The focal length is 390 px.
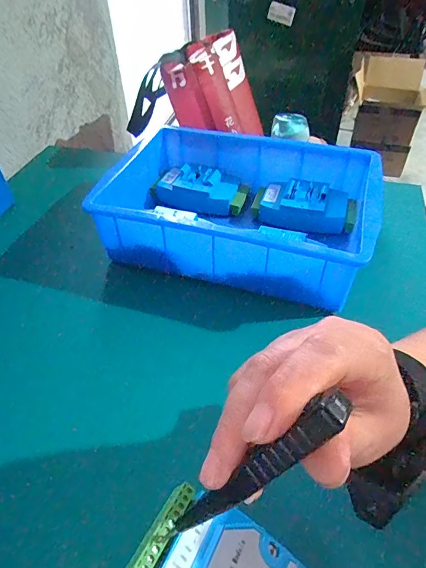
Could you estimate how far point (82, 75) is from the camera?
805 mm

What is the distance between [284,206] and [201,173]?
130mm

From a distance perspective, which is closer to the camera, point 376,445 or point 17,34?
point 376,445

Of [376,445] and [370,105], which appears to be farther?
[370,105]

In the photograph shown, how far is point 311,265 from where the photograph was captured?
355 mm

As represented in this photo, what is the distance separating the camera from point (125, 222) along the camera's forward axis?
0.40 m

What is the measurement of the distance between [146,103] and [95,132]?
173 millimetres

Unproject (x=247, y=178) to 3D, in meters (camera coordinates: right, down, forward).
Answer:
(0.045, -0.140, 0.520)

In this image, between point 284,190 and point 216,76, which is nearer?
point 284,190

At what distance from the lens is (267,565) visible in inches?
8.26

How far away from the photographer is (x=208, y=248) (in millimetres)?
388

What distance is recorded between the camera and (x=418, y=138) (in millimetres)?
2447

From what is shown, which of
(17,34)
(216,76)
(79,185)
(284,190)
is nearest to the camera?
(284,190)

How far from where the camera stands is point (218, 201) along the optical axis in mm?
495

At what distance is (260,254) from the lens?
36.9cm

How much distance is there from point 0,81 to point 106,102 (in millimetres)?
350

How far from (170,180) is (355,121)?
2071 mm

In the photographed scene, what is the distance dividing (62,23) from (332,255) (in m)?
0.70

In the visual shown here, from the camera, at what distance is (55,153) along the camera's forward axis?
70.7cm

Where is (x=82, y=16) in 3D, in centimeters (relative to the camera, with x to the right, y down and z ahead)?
(-25.8, -52.9, 77.4)

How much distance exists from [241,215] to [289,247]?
0.551ft

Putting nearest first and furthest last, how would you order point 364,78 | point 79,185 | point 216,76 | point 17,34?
point 216,76 < point 17,34 < point 79,185 < point 364,78

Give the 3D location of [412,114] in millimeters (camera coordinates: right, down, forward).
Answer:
(1024, -872, 2009)
